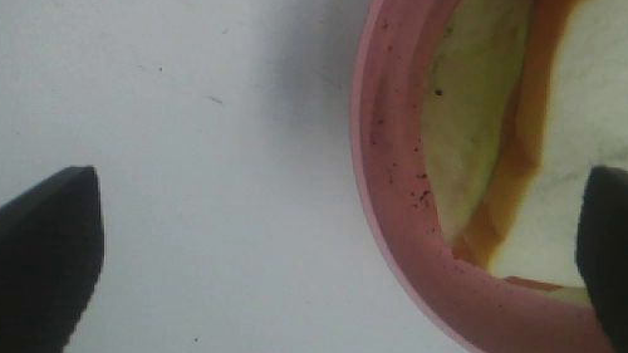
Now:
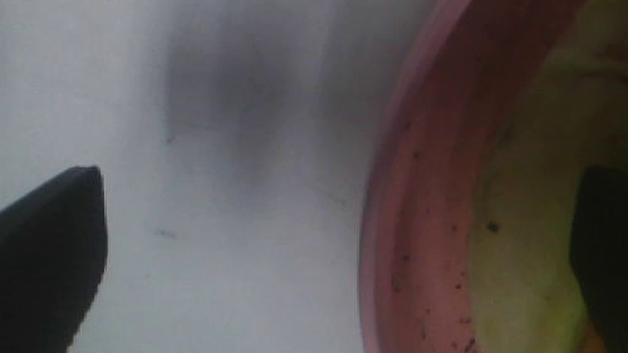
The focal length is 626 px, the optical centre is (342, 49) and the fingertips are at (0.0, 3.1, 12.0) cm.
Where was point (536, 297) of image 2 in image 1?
[466, 140]
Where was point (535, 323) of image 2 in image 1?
[465, 159]
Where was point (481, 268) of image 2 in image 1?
[431, 120]
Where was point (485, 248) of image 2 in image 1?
[434, 106]
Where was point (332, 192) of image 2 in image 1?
[333, 78]
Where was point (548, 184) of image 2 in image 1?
[474, 62]
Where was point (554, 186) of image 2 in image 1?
[478, 63]
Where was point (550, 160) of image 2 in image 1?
[475, 46]
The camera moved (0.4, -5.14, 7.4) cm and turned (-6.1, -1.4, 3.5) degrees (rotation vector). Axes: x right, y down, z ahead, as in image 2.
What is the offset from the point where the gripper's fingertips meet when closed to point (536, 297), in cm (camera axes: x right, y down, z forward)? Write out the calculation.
Match in image 1: (466, 140)
Lens distortion: small
Without the rotation = (466, 140) rotated by (6.1, 1.4, -3.5) degrees = (484, 65)
Shift in y = 65 - 297 = -232 px
Pixels from centre = 65 - 49 = 16 px
Depth = (focal length × move down - pixels from centre × move ahead) / shift = (626 × (-5.14) - 16 × 7.4) / (-232) = (-3217.64 - 118.4) / (-232) = -3336.04 / (-232) = 14.4 cm
Right of the camera = (x - centre x) × depth / focal length = (536 - 342) × 14.4 / 626 = 4.5 cm
Down from the camera = (y - centre y) × depth / focal length = (297 - 49) × 14.4 / 626 = 5.7 cm
From the fingertips = (right, down, depth) - fingertips = (4.5, 5.7, 14.4) - (0.0, 3.1, 12.0) = (4.5, 2.6, 2.4) cm
Between the fingers? no
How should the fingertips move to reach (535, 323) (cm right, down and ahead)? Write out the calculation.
Match in image 1: (465, 159)
Lens distortion: small
Without the rotation = (465, 159) rotated by (6.1, 1.4, -3.5) degrees = (484, 84)
Shift in y = 84 - 323 = -239 px
Pixels from centre = 84 - 49 = 35 px
Depth = (focal length × move down - pixels from centre × move ahead) / shift = (626 × (-5.14) - 35 × 7.4) / (-239) = (-3217.64 - 259) / (-239) = -3476.64 / (-239) = 14.5 cm
Right of the camera = (x - centre x) × depth / focal length = (535 - 342) × 14.5 / 626 = 4.5 cm
Down from the camera = (y - centre y) × depth / focal length = (323 - 49) × 14.5 / 626 = 6.3 cm
From the fingertips = (right, down, depth) - fingertips = (4.5, 6.3, 14.5) - (0.0, 3.1, 12.0) = (4.5, 3.2, 2.5) cm
Between the fingers? no
